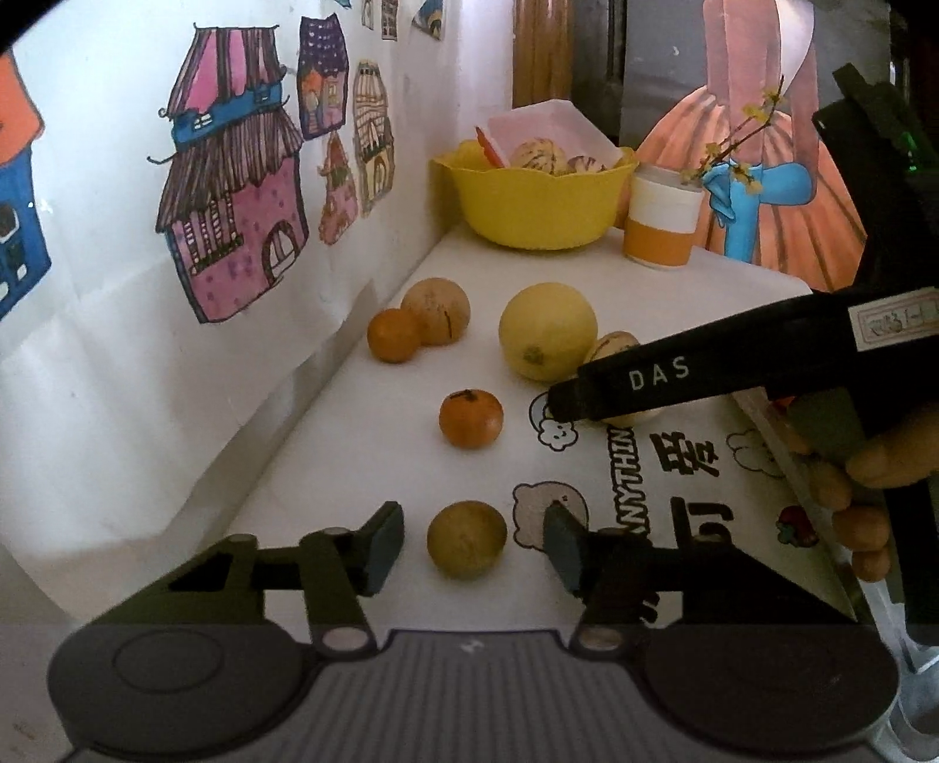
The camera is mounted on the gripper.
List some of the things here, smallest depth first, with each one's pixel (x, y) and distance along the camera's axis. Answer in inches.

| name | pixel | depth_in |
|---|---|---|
| tan round fruit | [466, 539] | 5.6 |
| brown round fruit | [468, 419] | 7.7 |
| tan round fruit | [611, 343] | 8.0 |
| yellow round fruit | [547, 331] | 8.7 |
| brown round fruit | [393, 334] | 9.8 |
| tan round fruit | [441, 307] | 10.4 |
| tan round fruit | [544, 155] | 13.1 |
| tan round fruit | [581, 164] | 14.0 |
| yellow plastic basket | [513, 208] | 14.8 |
| white and orange cup | [661, 224] | 15.4 |

